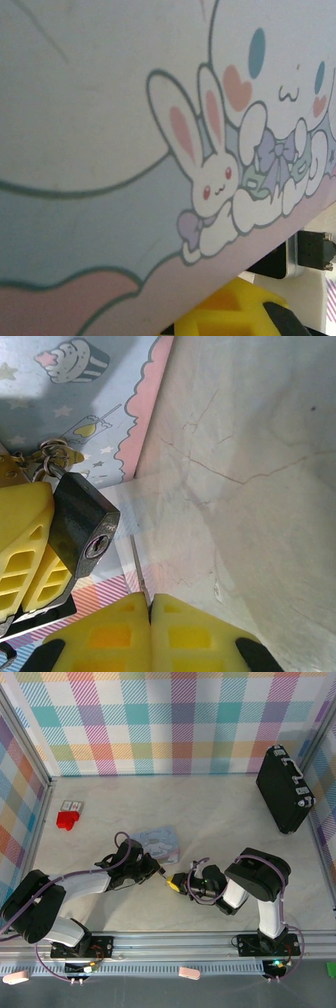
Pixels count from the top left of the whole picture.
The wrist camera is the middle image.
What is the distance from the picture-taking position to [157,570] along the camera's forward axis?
21.8 cm

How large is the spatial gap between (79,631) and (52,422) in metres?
0.075

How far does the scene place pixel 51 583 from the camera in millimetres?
129

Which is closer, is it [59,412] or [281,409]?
[281,409]

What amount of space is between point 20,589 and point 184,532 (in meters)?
0.077

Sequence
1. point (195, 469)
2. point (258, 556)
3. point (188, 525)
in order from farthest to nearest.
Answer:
point (188, 525), point (195, 469), point (258, 556)

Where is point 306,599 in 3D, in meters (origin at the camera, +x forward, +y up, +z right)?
(0.061, -0.021, 0.030)

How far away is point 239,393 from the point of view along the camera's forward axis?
6.2 cm

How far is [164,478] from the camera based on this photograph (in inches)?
5.10

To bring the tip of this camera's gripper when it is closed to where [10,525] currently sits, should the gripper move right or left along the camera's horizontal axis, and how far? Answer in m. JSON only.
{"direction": "left", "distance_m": 0.053}

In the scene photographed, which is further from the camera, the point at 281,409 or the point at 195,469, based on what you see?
the point at 195,469

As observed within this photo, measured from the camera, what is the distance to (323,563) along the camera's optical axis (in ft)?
0.177

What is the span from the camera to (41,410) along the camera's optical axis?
0.303 feet

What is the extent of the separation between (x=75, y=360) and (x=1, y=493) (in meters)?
0.060

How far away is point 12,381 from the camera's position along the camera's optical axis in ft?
0.250

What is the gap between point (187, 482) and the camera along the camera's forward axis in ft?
0.345

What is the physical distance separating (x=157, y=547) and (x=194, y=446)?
115mm

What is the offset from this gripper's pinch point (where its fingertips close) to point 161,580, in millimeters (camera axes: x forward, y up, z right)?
(122, -24, 1)

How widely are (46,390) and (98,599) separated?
26.20 inches

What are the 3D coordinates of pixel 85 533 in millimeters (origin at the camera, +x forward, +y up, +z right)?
(96, -11, -30)

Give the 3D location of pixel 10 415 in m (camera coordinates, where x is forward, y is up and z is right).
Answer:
(0.089, 0.030, -0.053)

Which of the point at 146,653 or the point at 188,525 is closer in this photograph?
the point at 146,653

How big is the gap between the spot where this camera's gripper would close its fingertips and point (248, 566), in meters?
0.036

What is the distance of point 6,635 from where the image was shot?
13.3 cm

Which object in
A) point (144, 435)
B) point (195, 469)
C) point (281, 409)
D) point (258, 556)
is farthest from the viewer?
point (144, 435)

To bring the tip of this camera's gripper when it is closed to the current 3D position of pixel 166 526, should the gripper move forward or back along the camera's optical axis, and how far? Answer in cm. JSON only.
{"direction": "forward", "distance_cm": 6.1}
